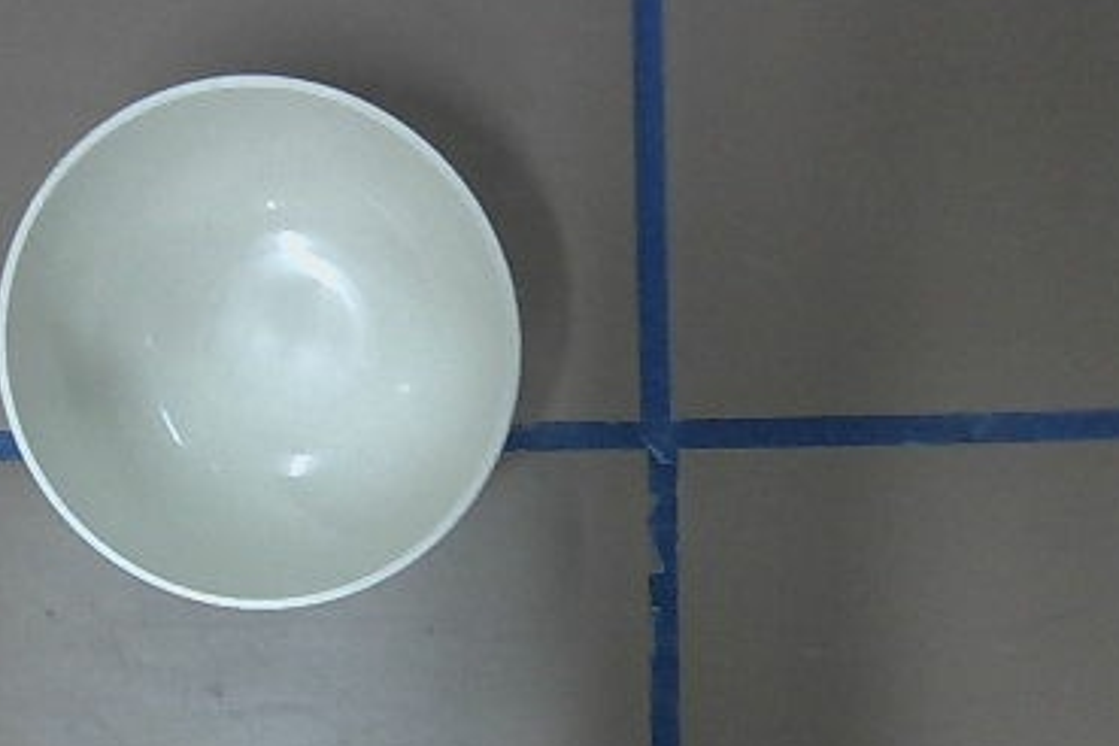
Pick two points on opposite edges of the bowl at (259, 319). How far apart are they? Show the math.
Real size ~ 15.3 cm
Edge pixels: (256, 77), (256, 608)
Size in pixels = 608 - 77 = 531 px
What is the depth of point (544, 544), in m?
0.47
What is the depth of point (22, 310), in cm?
41.3
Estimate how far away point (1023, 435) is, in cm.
45.8
